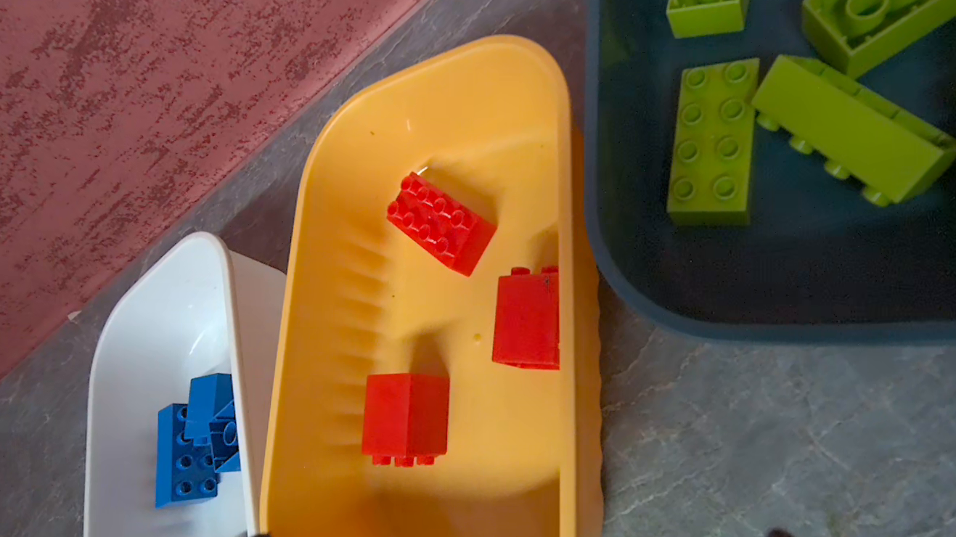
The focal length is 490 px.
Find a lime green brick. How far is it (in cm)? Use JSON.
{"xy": [710, 174], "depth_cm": 20.6}
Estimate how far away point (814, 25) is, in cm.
19.9
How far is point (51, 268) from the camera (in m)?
0.52
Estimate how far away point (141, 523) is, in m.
0.33
